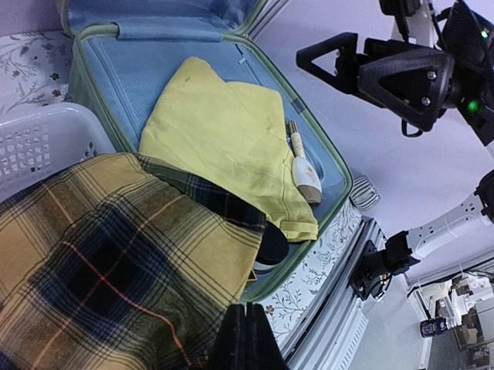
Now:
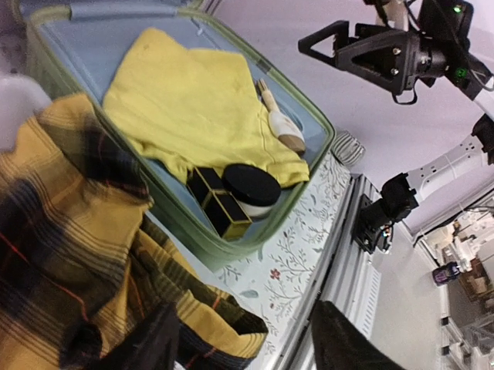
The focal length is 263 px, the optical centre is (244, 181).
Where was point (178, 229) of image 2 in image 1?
hidden
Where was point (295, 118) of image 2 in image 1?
[318, 164]
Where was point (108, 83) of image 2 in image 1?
[147, 117]
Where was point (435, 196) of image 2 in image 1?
[438, 252]
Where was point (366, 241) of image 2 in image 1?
[361, 288]
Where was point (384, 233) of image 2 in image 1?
[381, 282]
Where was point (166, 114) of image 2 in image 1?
[197, 155]
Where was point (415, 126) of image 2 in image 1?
[433, 183]
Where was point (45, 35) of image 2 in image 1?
[91, 54]
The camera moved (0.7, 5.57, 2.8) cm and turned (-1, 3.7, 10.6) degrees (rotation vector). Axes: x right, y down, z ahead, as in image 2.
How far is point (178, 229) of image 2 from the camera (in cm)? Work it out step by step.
Same point in image 1: hidden, so can't triangulate
Depth by eye ≈ 19.8 cm
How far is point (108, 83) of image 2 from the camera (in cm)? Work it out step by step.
Same point in image 1: (147, 117)
Lens distortion: too large to triangulate
Depth by eye ≈ 27.9 cm
